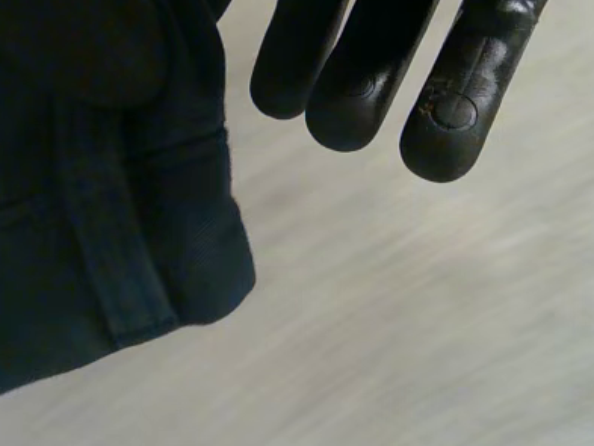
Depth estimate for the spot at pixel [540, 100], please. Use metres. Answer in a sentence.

The distance between the lens and the spot at pixel [540, 100] is 0.59 m.

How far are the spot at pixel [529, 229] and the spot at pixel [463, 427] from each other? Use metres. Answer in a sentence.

The direct distance between the spot at pixel [529, 229] and the spot at pixel [463, 427] works out to 0.19 m.

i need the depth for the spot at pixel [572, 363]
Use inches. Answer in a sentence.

Along the camera's viewing axis, the spot at pixel [572, 363] is 22 in out.

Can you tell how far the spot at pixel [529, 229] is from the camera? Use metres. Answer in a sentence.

Measured from the camera, the spot at pixel [529, 229] is 0.58 m away.

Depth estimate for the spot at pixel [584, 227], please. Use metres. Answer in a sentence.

The distance between the lens and the spot at pixel [584, 227] is 0.58 m.

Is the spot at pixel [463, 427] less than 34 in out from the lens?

yes

